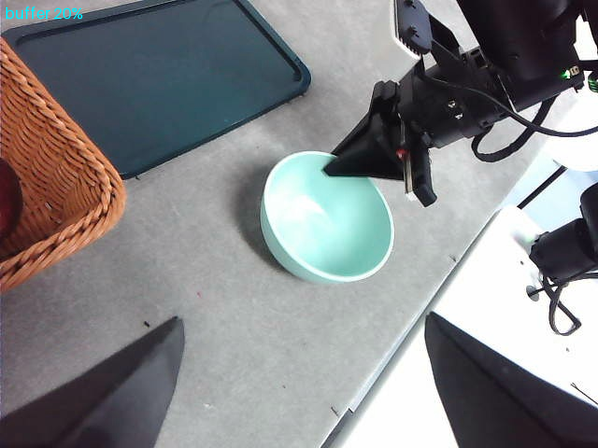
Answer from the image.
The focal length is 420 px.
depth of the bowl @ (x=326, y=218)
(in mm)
417 millimeters
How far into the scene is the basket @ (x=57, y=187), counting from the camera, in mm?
299 millimeters
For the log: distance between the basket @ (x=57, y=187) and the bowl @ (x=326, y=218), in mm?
228 millimeters
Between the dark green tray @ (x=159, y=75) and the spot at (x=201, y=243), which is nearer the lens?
The spot at (x=201, y=243)
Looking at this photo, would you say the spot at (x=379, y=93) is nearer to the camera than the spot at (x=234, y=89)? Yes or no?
Yes
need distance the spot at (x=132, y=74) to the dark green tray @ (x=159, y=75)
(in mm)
24 millimeters
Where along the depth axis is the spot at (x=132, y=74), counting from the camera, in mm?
393 millimeters
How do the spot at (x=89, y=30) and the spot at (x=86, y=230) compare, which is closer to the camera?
The spot at (x=86, y=230)
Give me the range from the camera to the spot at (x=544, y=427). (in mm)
70 millimeters
